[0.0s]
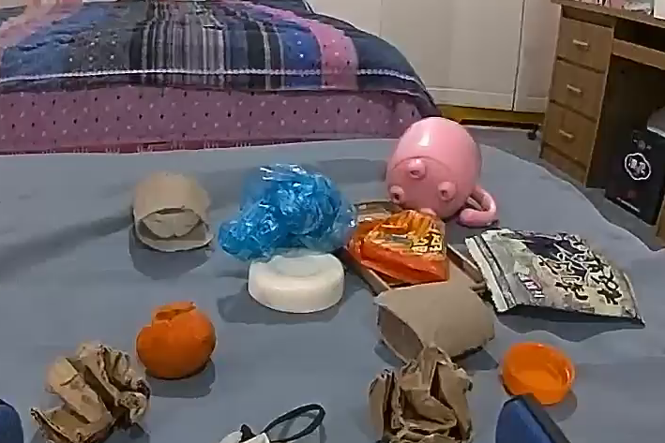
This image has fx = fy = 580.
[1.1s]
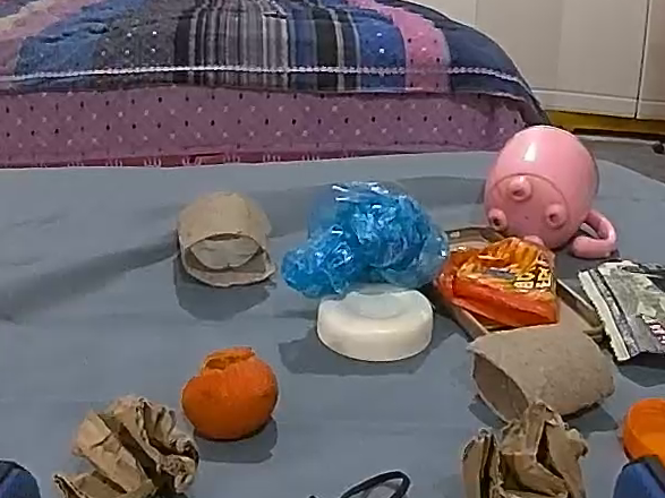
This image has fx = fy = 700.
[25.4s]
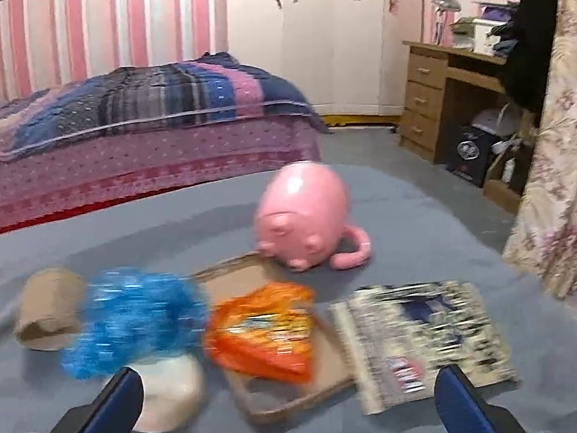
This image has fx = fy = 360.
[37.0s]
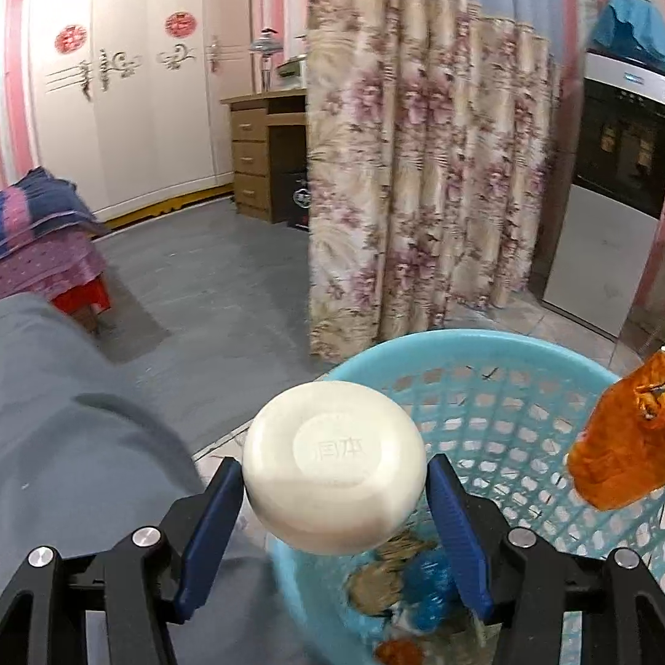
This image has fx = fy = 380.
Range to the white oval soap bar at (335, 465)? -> approx. 10.8 cm
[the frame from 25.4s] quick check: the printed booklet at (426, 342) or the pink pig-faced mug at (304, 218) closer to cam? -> the printed booklet
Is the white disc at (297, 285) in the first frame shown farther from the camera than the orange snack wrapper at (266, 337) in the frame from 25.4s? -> yes
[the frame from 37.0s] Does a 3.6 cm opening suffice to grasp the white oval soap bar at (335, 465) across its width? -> no
